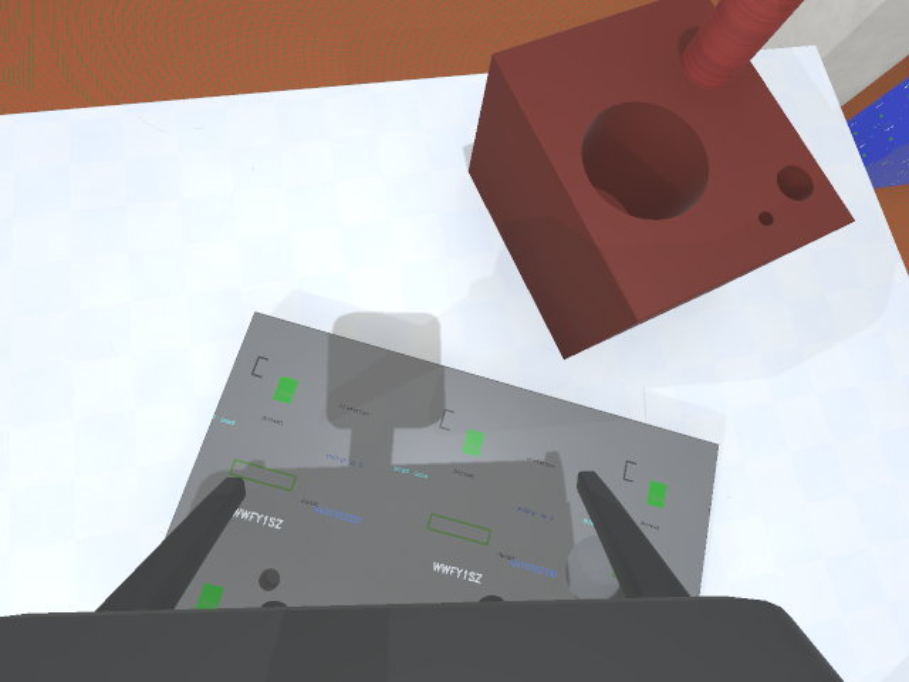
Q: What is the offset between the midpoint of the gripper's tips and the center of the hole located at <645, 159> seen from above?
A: 118 millimeters
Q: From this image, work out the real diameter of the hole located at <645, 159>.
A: 40 millimeters
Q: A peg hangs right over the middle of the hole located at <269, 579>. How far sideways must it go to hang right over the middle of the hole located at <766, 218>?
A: 187 millimeters
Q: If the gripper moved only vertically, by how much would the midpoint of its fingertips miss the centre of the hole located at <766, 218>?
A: 130 millimeters
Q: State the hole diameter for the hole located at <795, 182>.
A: 12 millimeters
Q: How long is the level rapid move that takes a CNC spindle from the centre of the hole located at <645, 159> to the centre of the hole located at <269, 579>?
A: 173 millimeters
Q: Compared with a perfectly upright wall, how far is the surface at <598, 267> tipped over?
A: 0°
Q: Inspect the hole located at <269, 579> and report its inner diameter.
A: 7 millimeters
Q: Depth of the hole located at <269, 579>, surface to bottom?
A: 7 millimeters
